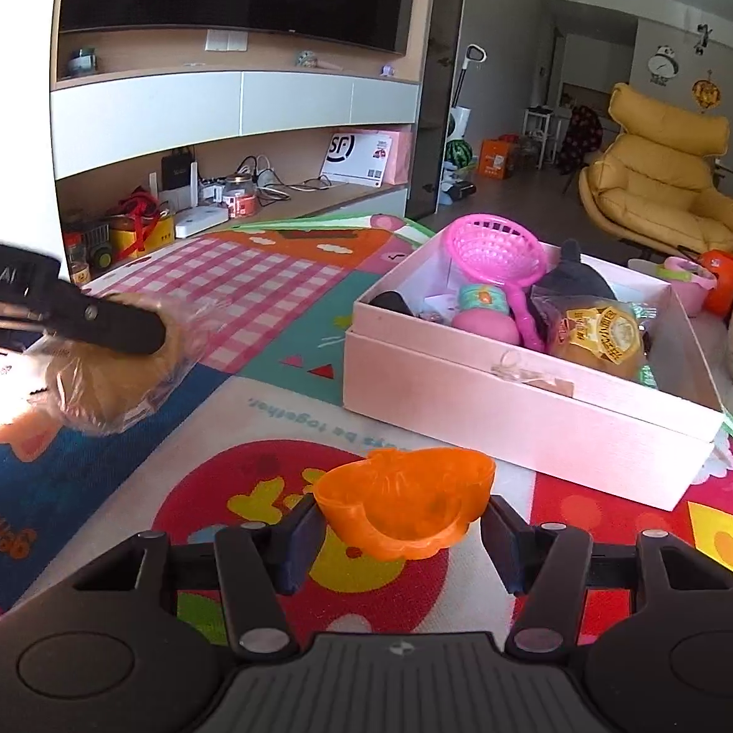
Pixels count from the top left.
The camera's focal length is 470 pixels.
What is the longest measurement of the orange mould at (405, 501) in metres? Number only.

0.045

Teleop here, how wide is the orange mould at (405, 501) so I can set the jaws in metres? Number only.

0.030

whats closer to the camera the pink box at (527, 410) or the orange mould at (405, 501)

orange mould

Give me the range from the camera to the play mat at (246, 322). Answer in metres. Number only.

0.334

